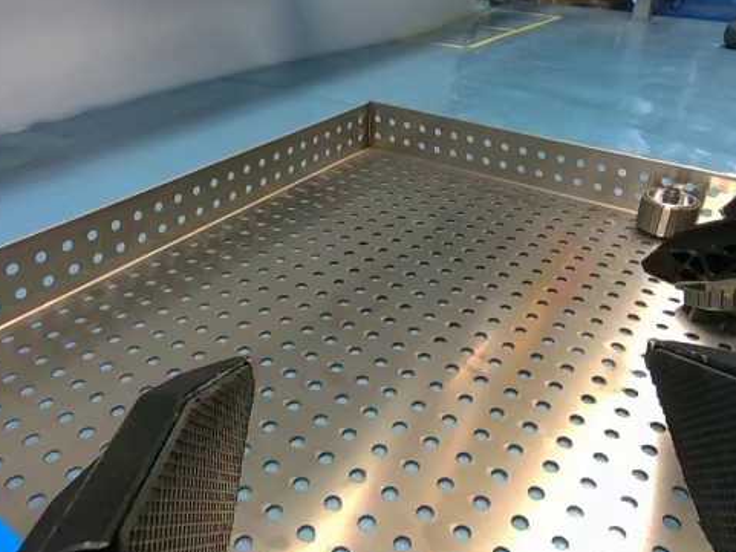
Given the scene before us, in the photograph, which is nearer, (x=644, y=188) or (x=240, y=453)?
(x=240, y=453)

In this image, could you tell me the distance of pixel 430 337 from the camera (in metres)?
0.296

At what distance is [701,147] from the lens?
0.538 meters

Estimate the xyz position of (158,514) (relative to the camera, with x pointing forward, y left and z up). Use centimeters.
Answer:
(6.8, 2.3, -2.7)

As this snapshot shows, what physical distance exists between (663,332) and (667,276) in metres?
0.033

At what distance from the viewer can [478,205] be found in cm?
42.7

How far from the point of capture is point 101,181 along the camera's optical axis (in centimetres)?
47.0

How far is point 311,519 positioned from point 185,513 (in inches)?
5.74

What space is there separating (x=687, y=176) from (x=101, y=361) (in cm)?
36.9

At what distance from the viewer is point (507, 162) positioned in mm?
460

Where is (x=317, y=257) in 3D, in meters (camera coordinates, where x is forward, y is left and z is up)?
(0.367, 0.030, 0.011)

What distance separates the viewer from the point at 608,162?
417 millimetres

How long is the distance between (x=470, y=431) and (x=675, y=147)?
42.2 centimetres

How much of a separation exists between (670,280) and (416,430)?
0.166 m

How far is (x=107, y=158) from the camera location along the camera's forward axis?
1.664ft

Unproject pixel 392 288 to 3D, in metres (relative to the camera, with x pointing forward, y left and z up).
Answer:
(0.336, -0.014, -0.007)

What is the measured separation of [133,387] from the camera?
269 millimetres

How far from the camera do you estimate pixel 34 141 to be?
21.12 inches

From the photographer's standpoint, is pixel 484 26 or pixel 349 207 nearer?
pixel 349 207

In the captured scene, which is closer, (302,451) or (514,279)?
(302,451)

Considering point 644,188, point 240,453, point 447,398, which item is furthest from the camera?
point 644,188

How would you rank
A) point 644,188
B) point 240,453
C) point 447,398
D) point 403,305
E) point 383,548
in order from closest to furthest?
point 240,453 < point 383,548 < point 447,398 < point 403,305 < point 644,188

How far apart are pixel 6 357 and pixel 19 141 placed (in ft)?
1.069
